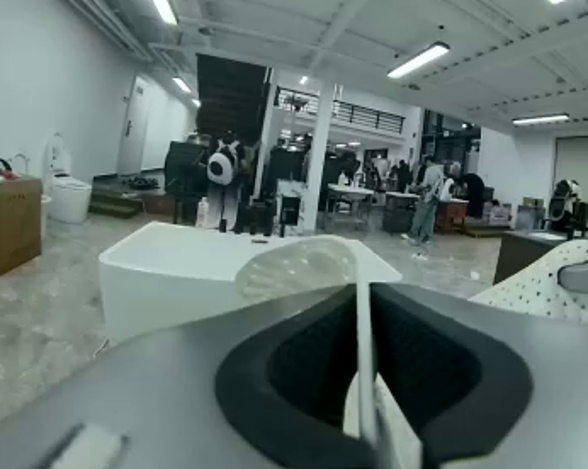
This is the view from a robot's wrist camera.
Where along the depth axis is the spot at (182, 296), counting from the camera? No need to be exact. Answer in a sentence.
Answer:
Its depth is about 123 centimetres.
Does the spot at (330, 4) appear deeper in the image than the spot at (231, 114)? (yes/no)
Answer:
no
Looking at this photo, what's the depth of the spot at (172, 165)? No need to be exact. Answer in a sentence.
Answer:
Its depth is about 407 centimetres.
